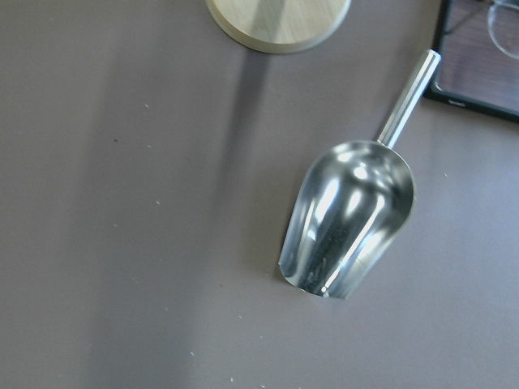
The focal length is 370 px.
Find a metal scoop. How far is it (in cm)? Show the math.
Location: (353, 203)
Edges: (333, 147), (412, 201)
Size in pixels = sqrt((412 - 333)^2 + (201 - 147)^2) = 96 px
True size ≈ 8.3 cm
Depth = focal length * true size / size in pixels = 370 * 8.3 / 96 = 32.0 cm
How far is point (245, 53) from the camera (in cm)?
36.8
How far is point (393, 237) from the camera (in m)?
0.33
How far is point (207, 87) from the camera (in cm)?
36.1
